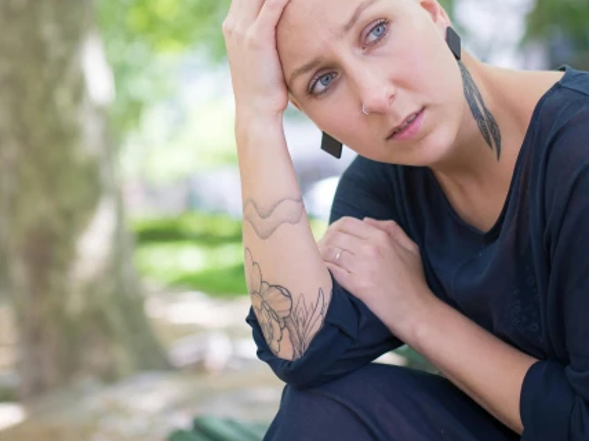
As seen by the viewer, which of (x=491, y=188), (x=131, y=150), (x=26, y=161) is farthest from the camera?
(x=131, y=150)

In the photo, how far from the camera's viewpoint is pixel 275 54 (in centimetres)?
212

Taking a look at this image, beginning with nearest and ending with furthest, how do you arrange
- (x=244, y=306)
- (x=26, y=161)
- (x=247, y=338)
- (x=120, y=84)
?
1. (x=26, y=161)
2. (x=247, y=338)
3. (x=244, y=306)
4. (x=120, y=84)

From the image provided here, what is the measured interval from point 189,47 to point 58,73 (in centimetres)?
1855

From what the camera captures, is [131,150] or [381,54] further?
[131,150]

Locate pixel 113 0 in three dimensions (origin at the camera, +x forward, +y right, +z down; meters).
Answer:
(21.21, -3.59, -4.39)

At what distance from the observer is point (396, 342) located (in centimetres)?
213

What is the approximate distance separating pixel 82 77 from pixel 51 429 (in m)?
2.47

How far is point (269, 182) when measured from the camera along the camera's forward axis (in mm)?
2191

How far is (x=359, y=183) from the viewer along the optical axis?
2.43 m

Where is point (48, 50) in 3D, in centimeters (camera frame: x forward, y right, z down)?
(721, -166, -115)

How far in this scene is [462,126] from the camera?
2.00m

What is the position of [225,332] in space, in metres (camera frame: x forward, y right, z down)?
(10.65, -0.70, 1.14)

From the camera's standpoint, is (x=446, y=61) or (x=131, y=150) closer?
(x=446, y=61)

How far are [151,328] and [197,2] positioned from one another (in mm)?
15099

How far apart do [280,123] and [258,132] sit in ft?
0.16

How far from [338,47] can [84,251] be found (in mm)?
5497

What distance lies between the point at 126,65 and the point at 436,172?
2754cm

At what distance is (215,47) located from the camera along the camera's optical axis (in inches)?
1054

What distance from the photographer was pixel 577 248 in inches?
66.9

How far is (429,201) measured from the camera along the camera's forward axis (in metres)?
2.23

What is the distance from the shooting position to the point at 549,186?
5.84ft

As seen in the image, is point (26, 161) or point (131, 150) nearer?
point (26, 161)
